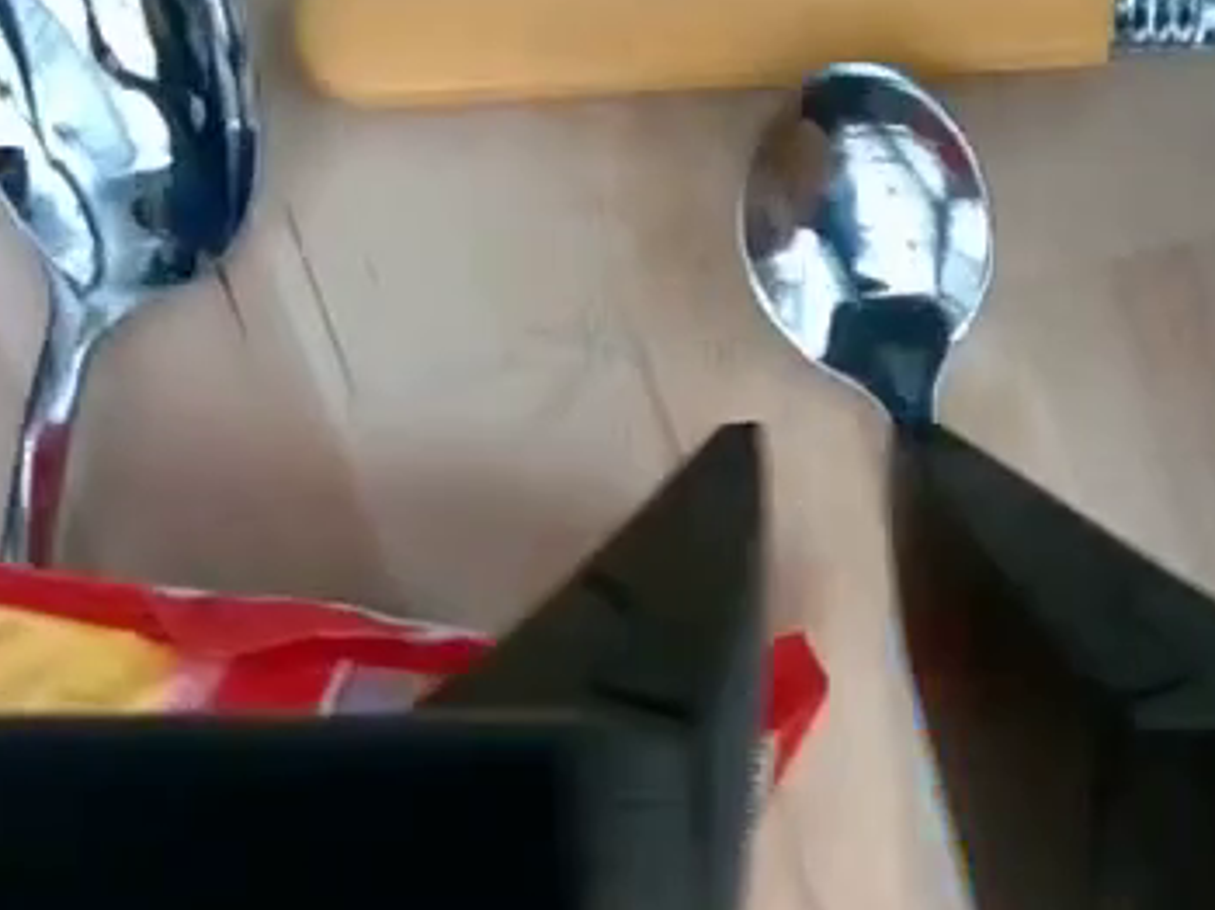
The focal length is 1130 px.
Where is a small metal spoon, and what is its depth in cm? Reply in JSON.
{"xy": [859, 234], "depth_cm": 12.2}
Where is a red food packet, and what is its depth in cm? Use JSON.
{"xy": [334, 647], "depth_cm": 14.1}
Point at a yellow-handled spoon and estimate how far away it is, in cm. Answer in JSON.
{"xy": [716, 19], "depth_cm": 13.0}
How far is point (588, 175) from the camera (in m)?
0.141
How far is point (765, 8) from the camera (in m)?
0.129
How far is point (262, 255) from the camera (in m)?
0.150
